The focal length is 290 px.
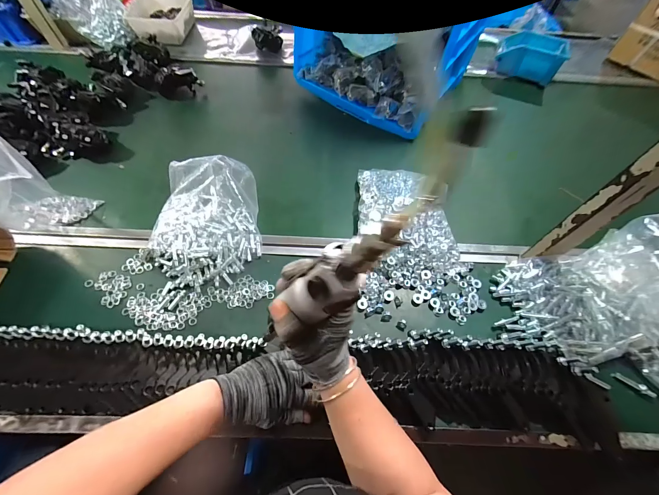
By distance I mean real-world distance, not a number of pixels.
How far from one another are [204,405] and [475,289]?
456 millimetres

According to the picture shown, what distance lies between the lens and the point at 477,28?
67.7 centimetres

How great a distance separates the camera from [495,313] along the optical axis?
50.2 centimetres

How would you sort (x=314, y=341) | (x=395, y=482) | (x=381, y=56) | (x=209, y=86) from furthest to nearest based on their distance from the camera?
1. (x=209, y=86)
2. (x=381, y=56)
3. (x=395, y=482)
4. (x=314, y=341)

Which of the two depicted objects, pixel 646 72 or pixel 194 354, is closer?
pixel 194 354

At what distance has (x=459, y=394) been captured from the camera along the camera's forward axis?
1.368 feet

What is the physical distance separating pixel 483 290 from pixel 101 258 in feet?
2.263

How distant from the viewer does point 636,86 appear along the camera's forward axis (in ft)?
2.534

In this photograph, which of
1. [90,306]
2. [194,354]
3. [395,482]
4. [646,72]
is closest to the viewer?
[395,482]

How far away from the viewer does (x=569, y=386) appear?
17.11 inches

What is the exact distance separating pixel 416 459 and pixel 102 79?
993 mm

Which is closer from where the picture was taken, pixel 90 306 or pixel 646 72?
pixel 90 306

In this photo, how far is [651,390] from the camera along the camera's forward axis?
448 millimetres

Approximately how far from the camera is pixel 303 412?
1.278 ft

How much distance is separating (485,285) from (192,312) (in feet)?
1.684

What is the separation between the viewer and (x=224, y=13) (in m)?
1.020

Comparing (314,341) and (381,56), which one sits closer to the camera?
(314,341)

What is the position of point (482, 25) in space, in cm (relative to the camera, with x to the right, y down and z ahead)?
(35.4, -51.7, 68.0)

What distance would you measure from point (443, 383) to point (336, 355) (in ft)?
0.702

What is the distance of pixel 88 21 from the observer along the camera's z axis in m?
0.863

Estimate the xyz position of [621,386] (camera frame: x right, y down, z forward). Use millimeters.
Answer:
(465, 221, 467)

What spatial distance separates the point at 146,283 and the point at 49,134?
0.440m

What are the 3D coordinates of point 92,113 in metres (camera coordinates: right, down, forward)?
(-0.560, -0.317, 0.693)
